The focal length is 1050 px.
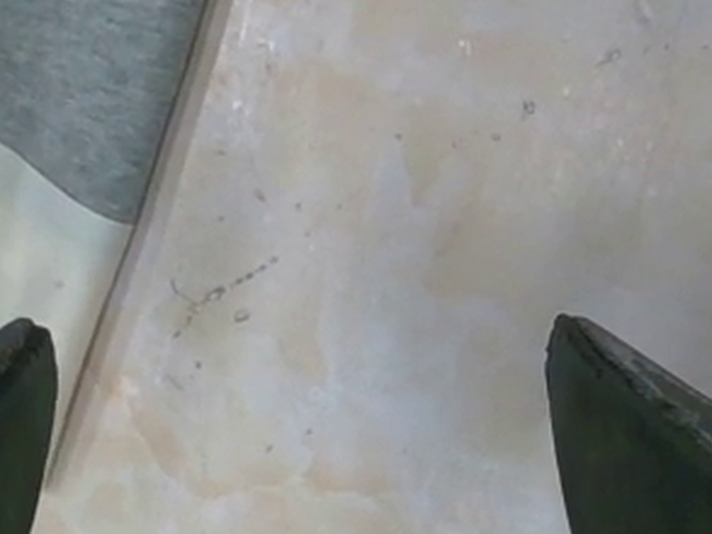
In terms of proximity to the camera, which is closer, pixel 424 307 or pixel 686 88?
pixel 686 88

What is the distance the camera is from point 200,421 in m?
0.242

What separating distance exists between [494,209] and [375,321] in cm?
3.5

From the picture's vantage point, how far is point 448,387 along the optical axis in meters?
0.218

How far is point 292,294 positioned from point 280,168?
0.028 m

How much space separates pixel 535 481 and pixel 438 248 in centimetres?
5.0

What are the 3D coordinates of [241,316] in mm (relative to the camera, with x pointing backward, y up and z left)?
(-235, -11, 26)

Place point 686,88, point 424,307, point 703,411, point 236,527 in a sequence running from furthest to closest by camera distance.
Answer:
point 236,527, point 424,307, point 686,88, point 703,411

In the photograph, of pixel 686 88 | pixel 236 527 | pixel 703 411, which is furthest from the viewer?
pixel 236 527

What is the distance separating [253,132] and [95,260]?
52 millimetres

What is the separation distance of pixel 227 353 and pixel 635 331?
8.9 centimetres

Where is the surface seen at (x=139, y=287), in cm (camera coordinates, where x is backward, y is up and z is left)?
(-24.4, -0.5, 5.0)

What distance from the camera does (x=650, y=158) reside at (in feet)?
0.650

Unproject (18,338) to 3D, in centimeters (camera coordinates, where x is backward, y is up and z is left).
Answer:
(-13.1, -0.9, 4.2)

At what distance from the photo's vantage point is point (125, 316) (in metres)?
0.247

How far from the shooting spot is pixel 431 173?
21.5cm

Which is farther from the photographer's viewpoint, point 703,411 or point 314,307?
point 314,307

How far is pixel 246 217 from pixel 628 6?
0.301ft

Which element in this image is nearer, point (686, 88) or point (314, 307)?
point (686, 88)

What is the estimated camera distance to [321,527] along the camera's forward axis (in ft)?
0.762

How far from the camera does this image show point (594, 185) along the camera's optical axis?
7.98 inches

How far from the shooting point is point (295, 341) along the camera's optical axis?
23.1 centimetres

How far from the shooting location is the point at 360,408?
0.226m
